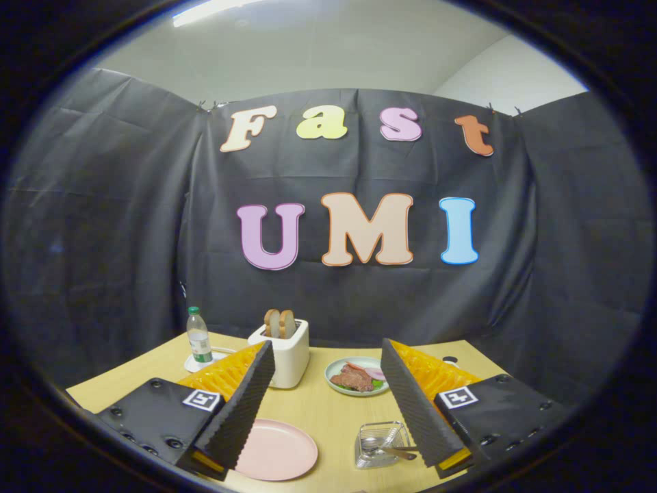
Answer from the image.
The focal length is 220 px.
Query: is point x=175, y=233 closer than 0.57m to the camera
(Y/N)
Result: N
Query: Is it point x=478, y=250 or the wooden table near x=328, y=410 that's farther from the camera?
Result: Point x=478, y=250 is deeper.
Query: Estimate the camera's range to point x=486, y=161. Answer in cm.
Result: Point x=486, y=161 sits about 76.1cm away.
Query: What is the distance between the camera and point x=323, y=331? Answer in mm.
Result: Maybe 830mm.
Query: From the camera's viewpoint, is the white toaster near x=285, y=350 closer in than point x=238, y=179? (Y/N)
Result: Y
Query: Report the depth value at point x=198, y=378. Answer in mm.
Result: About 76mm from the camera.
